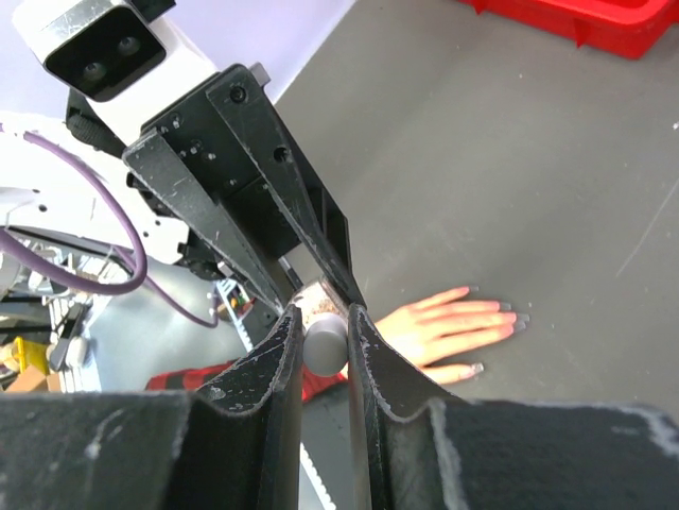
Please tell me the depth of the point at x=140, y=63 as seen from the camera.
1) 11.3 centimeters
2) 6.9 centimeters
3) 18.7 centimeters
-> 3
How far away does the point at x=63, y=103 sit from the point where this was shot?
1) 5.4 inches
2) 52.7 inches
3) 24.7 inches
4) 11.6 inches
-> 3
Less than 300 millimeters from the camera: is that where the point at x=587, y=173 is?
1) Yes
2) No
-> 2
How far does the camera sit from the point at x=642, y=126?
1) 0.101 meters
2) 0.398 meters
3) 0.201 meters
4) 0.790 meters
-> 2
